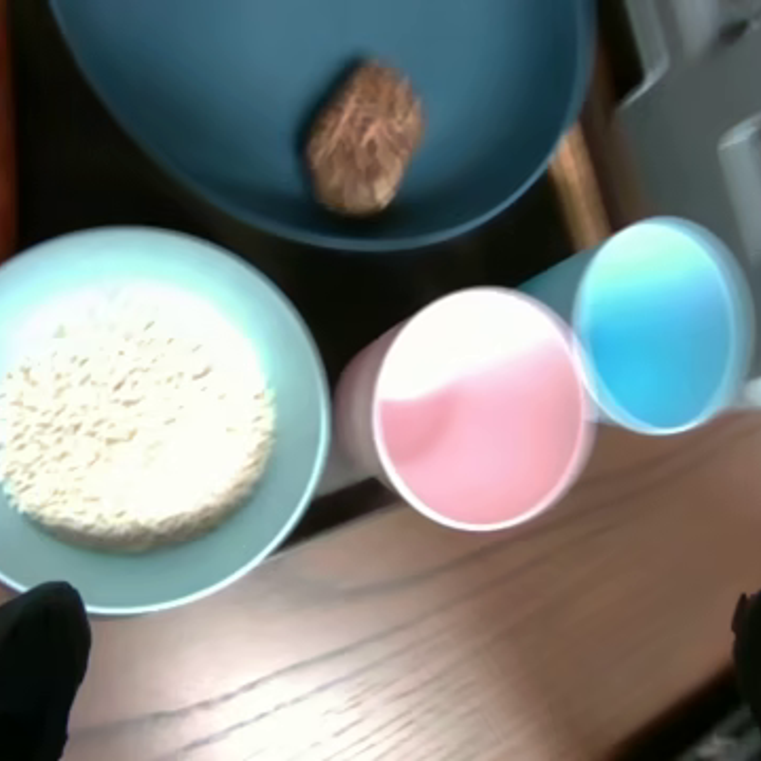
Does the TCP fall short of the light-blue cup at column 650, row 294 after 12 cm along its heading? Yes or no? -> yes
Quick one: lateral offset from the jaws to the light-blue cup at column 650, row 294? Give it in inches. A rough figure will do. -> right: 4
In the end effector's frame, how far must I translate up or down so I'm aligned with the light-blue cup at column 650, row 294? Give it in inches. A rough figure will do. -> down: 1
